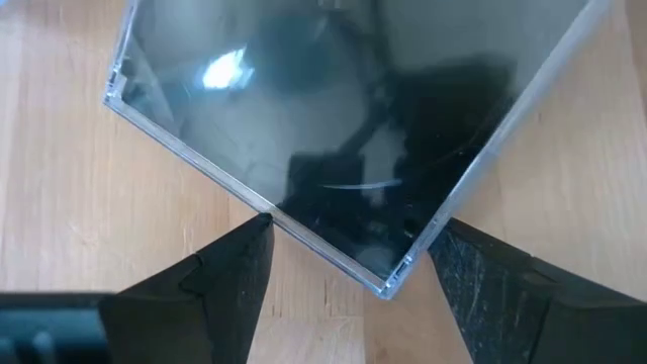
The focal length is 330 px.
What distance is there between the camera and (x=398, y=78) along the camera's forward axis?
89mm

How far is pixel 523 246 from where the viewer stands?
0.096 m

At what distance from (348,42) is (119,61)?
0.258 feet

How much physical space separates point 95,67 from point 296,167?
0.307ft

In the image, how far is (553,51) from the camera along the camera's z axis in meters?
0.079

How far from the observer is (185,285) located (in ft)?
0.205

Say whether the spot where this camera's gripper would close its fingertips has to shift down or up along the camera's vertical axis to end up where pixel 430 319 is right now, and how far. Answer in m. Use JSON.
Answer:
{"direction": "down", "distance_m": 0.023}

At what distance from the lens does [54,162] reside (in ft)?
0.403

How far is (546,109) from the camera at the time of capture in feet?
0.329

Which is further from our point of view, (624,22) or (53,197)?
(53,197)

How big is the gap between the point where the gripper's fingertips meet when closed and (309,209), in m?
0.020

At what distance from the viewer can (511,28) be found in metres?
0.080

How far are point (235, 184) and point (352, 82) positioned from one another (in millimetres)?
48

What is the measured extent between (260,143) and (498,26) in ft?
0.233

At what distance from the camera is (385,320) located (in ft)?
0.331

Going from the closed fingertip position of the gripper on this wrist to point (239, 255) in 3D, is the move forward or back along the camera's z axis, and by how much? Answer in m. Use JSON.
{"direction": "back", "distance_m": 0.033}

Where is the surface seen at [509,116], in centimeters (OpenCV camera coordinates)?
(4.8, -1.7, 8.4)

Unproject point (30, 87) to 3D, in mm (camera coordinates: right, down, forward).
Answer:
(-115, -38, 129)

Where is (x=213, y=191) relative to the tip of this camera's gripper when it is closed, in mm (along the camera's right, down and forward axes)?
(-48, -15, 4)

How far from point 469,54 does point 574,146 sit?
0.046m

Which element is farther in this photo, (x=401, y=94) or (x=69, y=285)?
(x=69, y=285)

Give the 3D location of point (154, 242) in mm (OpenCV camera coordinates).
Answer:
(-58, 21, 113)

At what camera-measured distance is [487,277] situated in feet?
0.253

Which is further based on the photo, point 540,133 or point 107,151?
point 107,151

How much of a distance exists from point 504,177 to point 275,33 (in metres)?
0.082
